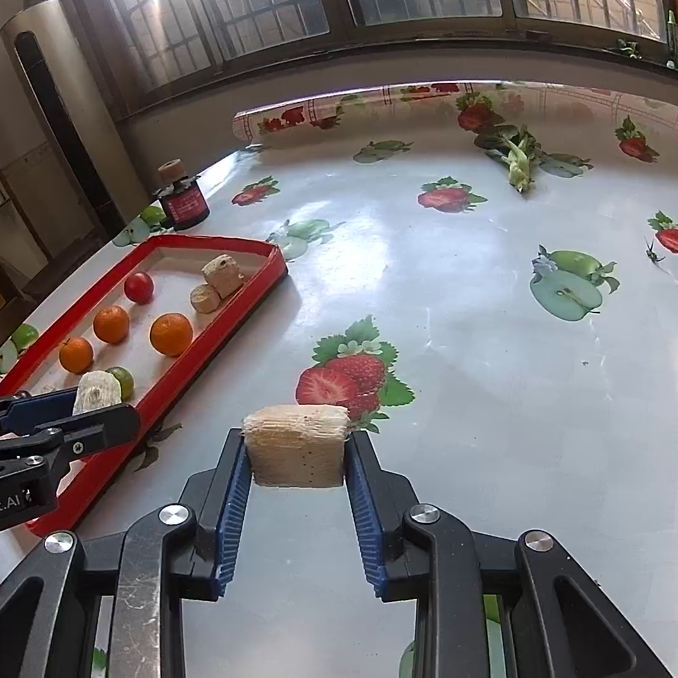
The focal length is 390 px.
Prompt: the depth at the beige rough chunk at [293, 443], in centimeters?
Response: 10.6

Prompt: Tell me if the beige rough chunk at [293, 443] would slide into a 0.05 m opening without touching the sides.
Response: yes

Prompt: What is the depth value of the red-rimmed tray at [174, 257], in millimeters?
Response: 434

